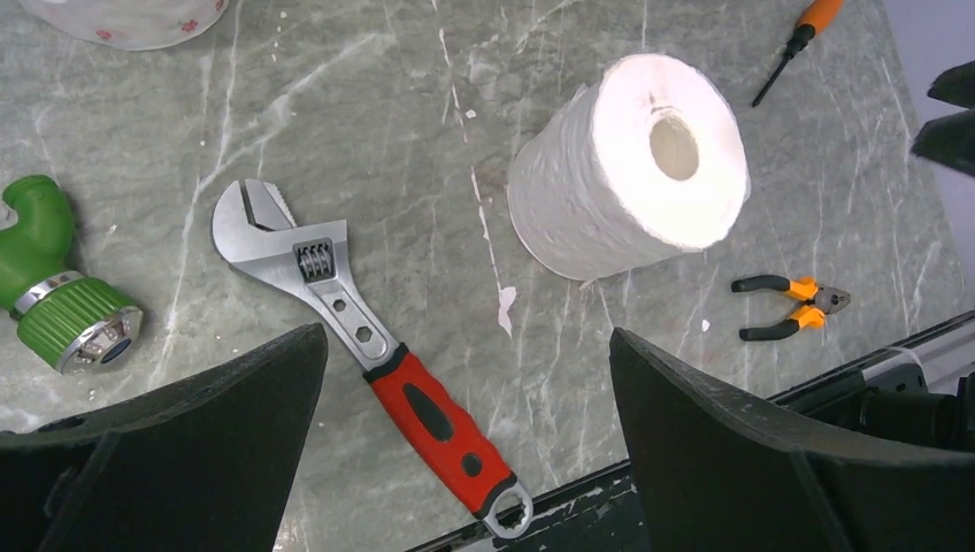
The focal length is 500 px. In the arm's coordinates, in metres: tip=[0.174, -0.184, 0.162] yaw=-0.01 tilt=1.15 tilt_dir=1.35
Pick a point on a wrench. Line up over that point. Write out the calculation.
Wrench: pixel (292, 255)
Going straight down, the gripper lands at: (362, 358)
Error right in the picture ≈ -0.042 m
Error up in the picture ≈ 0.052 m
Picture right, in the arm's axes = (cos(yaw), sin(yaw)) = (cos(-0.01), sin(-0.01)) = (1.000, -0.010)
Picture up, in the arm's axes = (-sin(yaw), cos(yaw)) = (0.010, 1.000)
Move = error right × picture right + error up × picture up = -0.042 × (1.000, -0.010) + 0.052 × (0.010, 1.000) = (-0.041, 0.052) m
Target = tip + move = (0.174, -0.184) + (-0.041, 0.052) = (0.133, -0.132) m
Length of the move = √((-0.041)² + 0.052²) = 0.066 m
Lined up before the move (within 0.02 m)? 0.066 ≥ 0.02, so no
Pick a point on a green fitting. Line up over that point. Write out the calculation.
Green fitting: pixel (79, 319)
Going straight down, the gripper lands at: (362, 358)
Error right in the picture ≈ -0.123 m
Error up in the picture ≈ 0.010 m
Picture right, in the arm's axes = (cos(yaw), sin(yaw)) = (cos(-0.01), sin(-0.01)) = (1.000, -0.010)
Picture up, in the arm's axes = (-sin(yaw), cos(yaw)) = (0.010, 1.000)
Move = error right × picture right + error up × picture up = -0.123 × (1.000, -0.010) + 0.010 × (0.010, 1.000) = (-0.123, 0.011) m
Target = tip + move = (0.174, -0.184) + (-0.123, 0.011) = (0.051, -0.173) m
Length of the move = √((-0.123)² + 0.011²) = 0.123 m
Lined up before the move (within 0.02 m)? 0.123 ≥ 0.02, so no
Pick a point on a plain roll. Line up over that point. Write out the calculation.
Plain roll: pixel (628, 178)
Going straight down, the gripper lands at: (362, 358)
Error right in the picture ≈ 0.107 m
Error up in the picture ≈ 0.089 m
Picture right, in the arm's axes = (cos(yaw), sin(yaw)) = (cos(-0.01), sin(-0.01)) = (1.000, -0.010)
Picture up, in the arm's axes = (-sin(yaw), cos(yaw)) = (0.010, 1.000)
Move = error right × picture right + error up × picture up = 0.107 × (1.000, -0.010) + 0.089 × (0.010, 1.000) = (0.108, 0.088) m
Target = tip + move = (0.174, -0.184) + (0.108, 0.088) = (0.282, -0.096) m
Length of the move = √(0.108² + 0.088²) = 0.139 m
Lined up before the move (within 0.02 m)? 0.139 ≥ 0.02, so no
